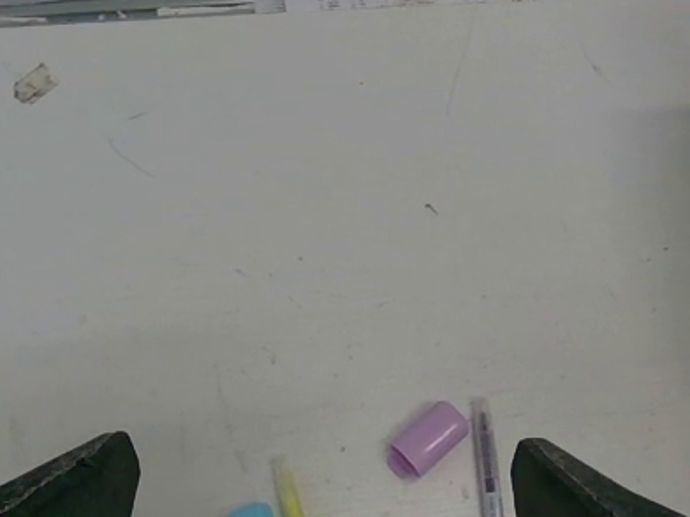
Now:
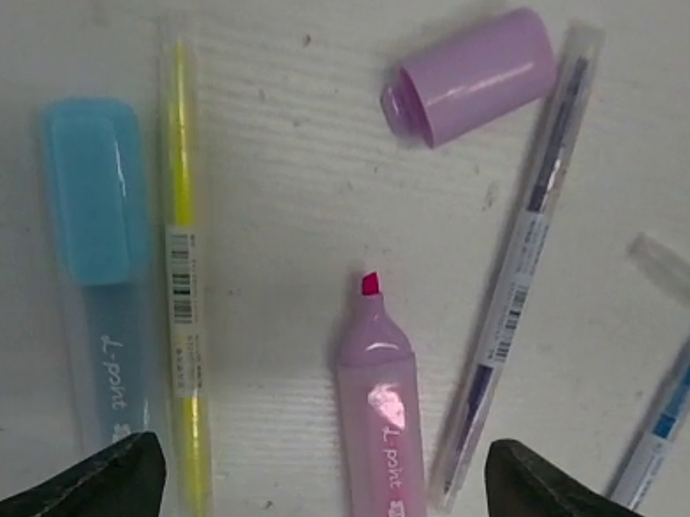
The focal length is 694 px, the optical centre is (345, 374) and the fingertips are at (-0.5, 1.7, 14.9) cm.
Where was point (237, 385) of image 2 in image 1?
out of view
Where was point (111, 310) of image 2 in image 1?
out of view
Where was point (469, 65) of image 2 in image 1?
[425, 434]
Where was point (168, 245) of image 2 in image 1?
out of view
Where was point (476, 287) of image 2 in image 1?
out of view
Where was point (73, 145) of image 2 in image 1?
out of view
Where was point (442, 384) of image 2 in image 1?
out of view
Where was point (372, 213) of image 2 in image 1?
out of view
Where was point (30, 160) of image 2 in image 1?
out of view
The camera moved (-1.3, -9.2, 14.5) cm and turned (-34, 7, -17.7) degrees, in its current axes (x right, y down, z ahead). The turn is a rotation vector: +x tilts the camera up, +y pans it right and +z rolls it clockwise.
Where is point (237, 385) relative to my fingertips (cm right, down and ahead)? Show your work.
Same point in image 1: out of view, so can't triangulate
Depth by eye: about 20.9 cm
Right of the camera = (x - centre x) * depth / focal length = (237 - 345) * 20.9 / 694 = -3.3 cm
Down from the camera = (y - centre y) * depth / focal length = (385 - 374) * 20.9 / 694 = 0.3 cm
Offset = (right, down, depth) - fingertips = (-3.3, 0.3, 20.9) - (-0.5, 1.7, 14.9) = (-2.8, -1.4, 6.0) cm
Would closing now pinch that exact spot? no
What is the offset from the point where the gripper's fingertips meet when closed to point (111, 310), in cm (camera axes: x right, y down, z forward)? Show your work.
Same point in image 1: out of view, so can't triangulate
Depth by eye: about 18.4 cm
Right of the camera = (x - centre x) * depth / focal length = (111 - 345) * 18.4 / 694 = -6.2 cm
Down from the camera = (y - centre y) * depth / focal length = (310 - 374) * 18.4 / 694 = -1.7 cm
Offset = (right, down, depth) - fingertips = (-6.2, -1.7, 18.4) - (-0.5, 1.7, 14.9) = (-5.7, -3.4, 3.5) cm
Would closing now pinch that exact spot? no
